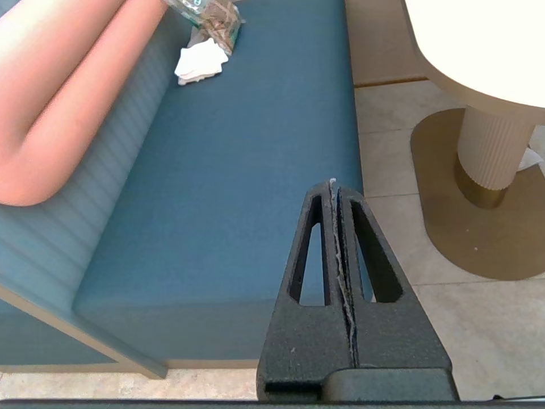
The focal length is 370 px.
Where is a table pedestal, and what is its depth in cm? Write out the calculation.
Position in the image: (492, 215)
Edge pixels: (423, 214), (542, 175)
Span in pixels = √((542 - 423)² + (214 - 175)²) = 125 px
Physical span ≈ 40.3 cm
Depth = focal length · physical span / span in pixels = 370 · 40.3 / 125 = 119.3 cm
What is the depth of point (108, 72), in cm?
74.5
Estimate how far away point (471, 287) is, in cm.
99.8
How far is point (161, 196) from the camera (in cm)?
80.2
